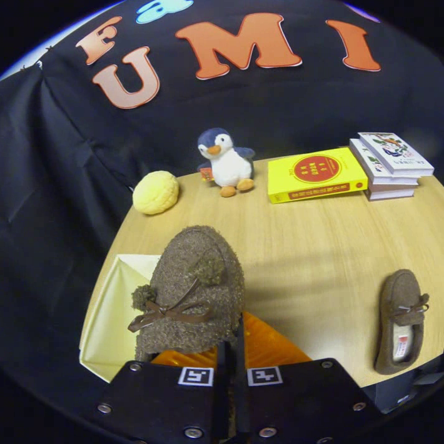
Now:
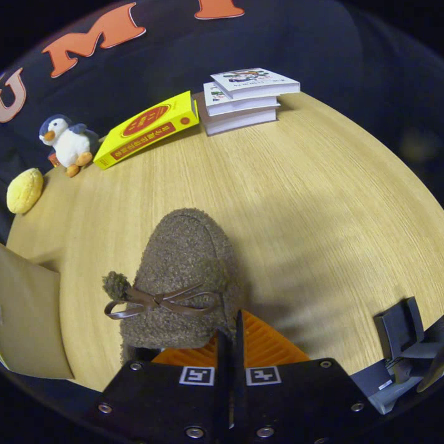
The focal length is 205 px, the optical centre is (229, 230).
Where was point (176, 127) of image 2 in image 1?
[351, 188]
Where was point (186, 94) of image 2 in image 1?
[347, 152]
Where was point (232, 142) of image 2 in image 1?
[388, 212]
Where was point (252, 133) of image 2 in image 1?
[399, 205]
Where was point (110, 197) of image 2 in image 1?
[294, 235]
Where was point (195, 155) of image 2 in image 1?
[362, 216]
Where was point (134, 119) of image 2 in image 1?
[298, 161]
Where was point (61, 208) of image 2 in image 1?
[221, 228]
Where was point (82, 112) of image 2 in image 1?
[227, 130]
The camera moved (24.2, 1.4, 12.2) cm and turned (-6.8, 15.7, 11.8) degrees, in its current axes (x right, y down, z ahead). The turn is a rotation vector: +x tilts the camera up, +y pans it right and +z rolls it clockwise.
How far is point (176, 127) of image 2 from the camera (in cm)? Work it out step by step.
Same point in image 1: (351, 188)
Lens distortion: too large to triangulate
Depth by eye ≈ 35.0 cm
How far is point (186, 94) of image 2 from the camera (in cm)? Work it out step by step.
Same point in image 1: (347, 152)
Lens distortion: too large to triangulate
Depth by eye ≈ 38.6 cm
